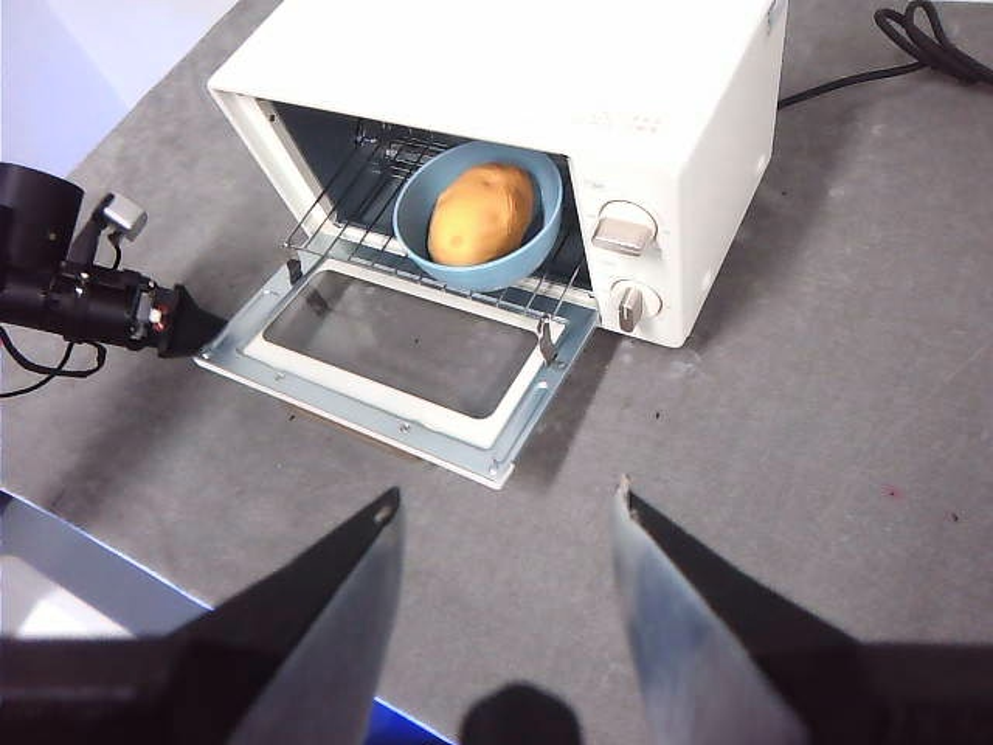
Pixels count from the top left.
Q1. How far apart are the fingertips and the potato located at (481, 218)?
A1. approximately 360 millimetres

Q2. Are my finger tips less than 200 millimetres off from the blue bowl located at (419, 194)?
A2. no

